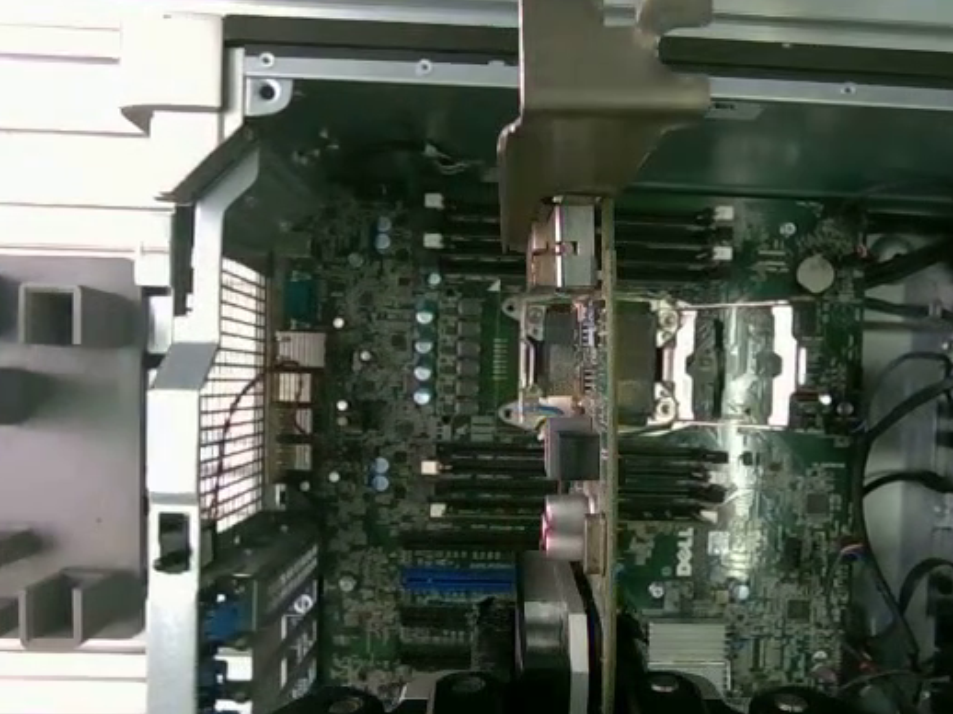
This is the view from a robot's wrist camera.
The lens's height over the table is 396 mm.
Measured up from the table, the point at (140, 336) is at 0 mm.
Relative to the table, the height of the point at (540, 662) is 281 mm.
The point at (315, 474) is 19 mm above the table.
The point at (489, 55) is 165 mm above the table.
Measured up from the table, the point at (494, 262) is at 18 mm.
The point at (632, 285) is 17 mm above the table.
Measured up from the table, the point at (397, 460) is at 18 mm.
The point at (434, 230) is 26 mm above the table.
